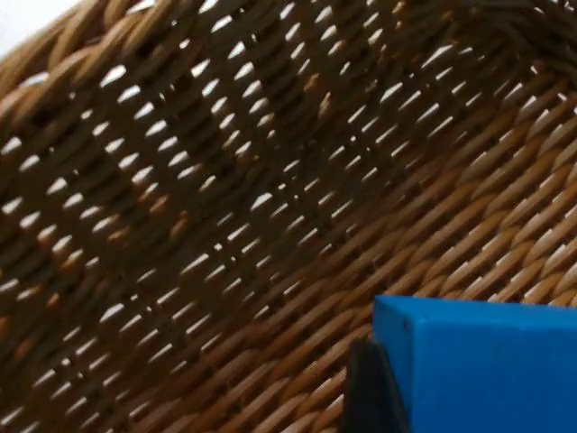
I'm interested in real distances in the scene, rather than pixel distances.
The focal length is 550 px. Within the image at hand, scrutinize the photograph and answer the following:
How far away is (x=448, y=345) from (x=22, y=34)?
0.295 m

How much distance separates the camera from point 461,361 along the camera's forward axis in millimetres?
91

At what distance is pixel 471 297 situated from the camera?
19.5 cm

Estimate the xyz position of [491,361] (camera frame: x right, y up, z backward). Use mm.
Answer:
(33, -21, -90)

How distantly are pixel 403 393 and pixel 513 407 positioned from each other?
0.017m

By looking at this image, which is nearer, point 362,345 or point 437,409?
point 437,409

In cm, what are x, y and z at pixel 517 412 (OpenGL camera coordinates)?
(3.7, -2.9, -8.9)

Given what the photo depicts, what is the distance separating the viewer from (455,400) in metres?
0.089

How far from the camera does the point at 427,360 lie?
0.296 ft

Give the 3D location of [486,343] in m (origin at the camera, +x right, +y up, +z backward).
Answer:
(0.033, -0.018, -0.091)

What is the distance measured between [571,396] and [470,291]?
11.0 centimetres

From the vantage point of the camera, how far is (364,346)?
0.366 ft

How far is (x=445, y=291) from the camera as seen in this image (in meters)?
0.196

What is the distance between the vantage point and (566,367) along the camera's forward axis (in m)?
0.089

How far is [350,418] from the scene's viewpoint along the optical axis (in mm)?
84

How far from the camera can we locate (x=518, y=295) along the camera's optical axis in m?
0.196
